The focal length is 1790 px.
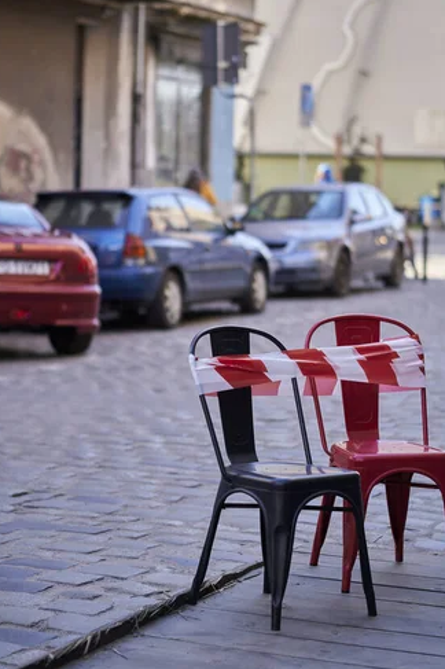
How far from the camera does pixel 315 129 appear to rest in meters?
56.2

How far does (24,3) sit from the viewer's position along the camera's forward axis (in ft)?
82.5

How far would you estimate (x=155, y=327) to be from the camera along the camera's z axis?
19.2 metres

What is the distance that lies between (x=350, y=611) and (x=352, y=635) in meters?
0.33

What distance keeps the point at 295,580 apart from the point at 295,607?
439 millimetres

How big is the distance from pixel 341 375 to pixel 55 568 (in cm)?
125

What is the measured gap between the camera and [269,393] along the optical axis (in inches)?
244

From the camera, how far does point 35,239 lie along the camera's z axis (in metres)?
15.2

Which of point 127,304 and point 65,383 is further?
point 127,304

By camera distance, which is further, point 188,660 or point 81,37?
point 81,37

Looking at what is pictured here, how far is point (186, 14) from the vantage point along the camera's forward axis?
29.6 meters

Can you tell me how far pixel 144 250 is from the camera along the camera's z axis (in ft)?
61.4

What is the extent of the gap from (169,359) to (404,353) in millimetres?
9264

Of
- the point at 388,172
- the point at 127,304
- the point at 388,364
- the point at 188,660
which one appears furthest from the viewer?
the point at 388,172

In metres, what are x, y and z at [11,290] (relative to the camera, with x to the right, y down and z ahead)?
(-1.75, -0.37, 14.93)

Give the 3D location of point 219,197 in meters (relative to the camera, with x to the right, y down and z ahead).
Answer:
(-0.07, -2.60, 34.03)

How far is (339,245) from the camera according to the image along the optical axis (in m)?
24.9

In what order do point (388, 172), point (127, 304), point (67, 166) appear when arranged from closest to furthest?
point (127, 304)
point (67, 166)
point (388, 172)

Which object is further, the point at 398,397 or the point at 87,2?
the point at 87,2

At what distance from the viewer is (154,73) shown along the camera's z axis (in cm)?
3032

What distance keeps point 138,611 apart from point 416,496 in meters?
2.98

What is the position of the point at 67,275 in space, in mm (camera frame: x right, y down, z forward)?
(-1322, -505, 15366)

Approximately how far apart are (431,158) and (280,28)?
21.4 feet
